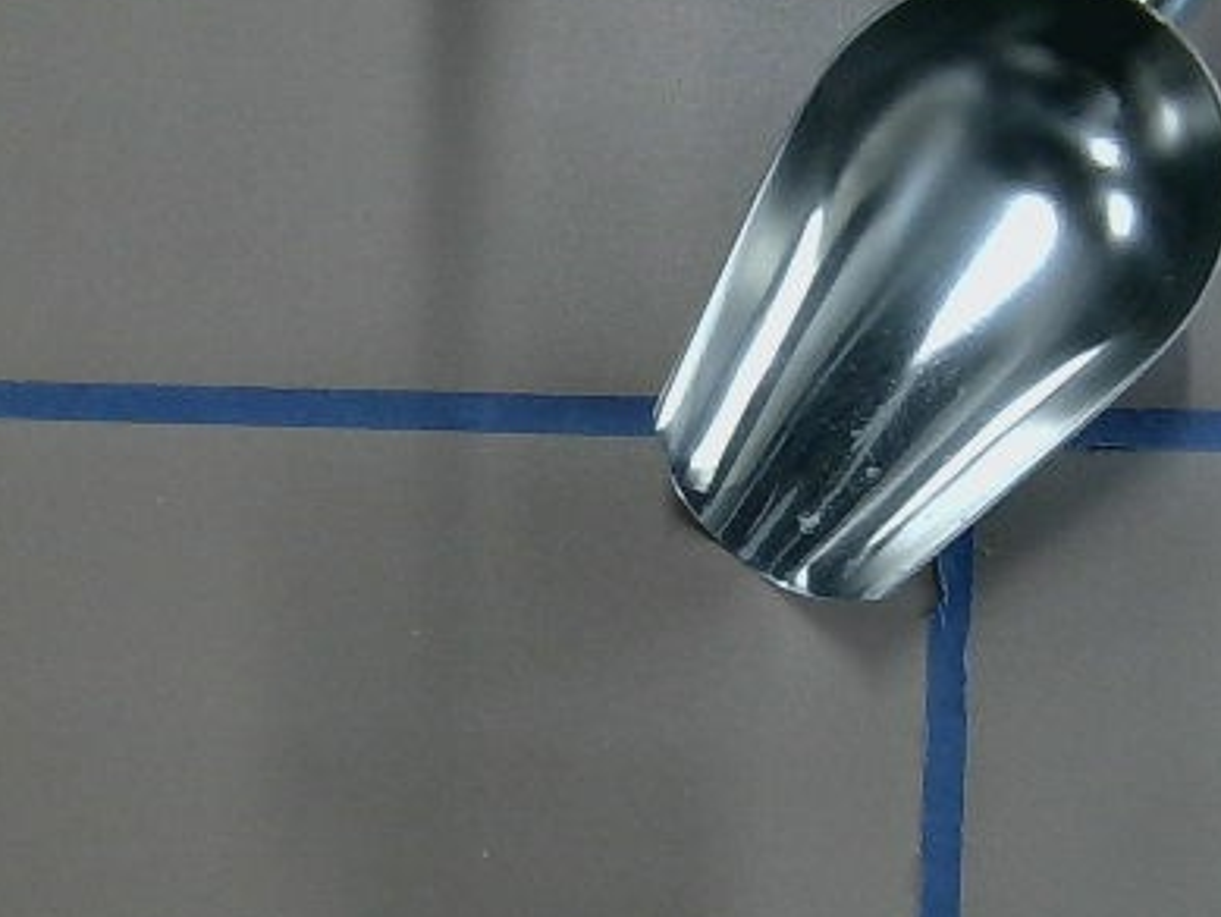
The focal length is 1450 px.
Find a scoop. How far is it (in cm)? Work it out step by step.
Pixel: (987, 221)
Opposite edges: (813, 95), (1194, 300)
Size in pixels = sqrt((1194 - 813)**2 + (300 - 95)**2) = 433 px
Real size ~ 9.5 cm
Depth = focal length * real size / size in pixels = 1450 * 9.5 / 433 = 31.8 cm
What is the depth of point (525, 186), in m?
0.368
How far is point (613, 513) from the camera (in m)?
0.363
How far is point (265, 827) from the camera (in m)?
0.369
